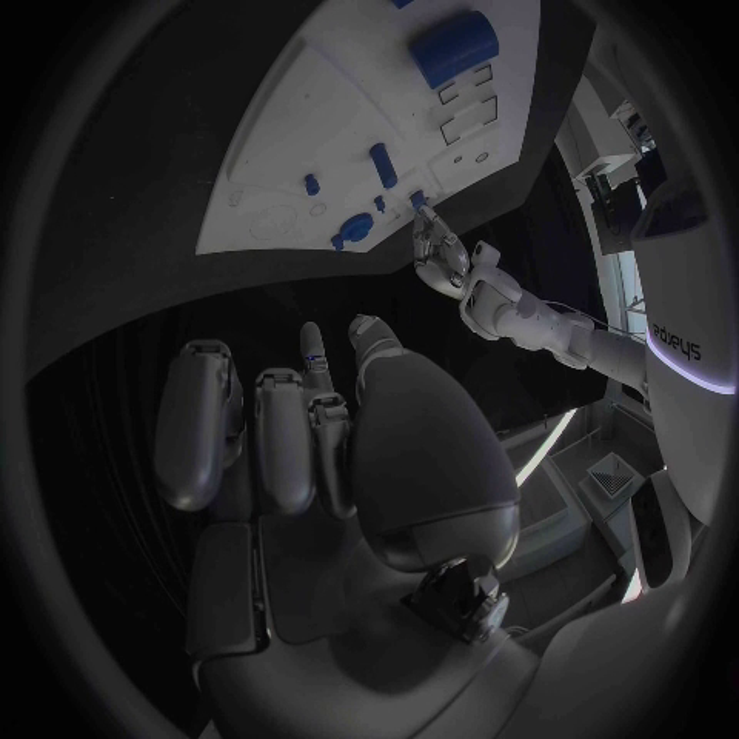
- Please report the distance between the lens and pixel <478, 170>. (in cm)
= 26.5
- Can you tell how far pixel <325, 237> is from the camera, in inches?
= 13.0
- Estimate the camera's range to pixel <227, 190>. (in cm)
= 14.1
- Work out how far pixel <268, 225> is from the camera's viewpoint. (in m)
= 0.226
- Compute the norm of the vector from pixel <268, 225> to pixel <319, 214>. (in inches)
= 2.9
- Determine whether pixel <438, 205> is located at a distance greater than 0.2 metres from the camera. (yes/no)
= yes
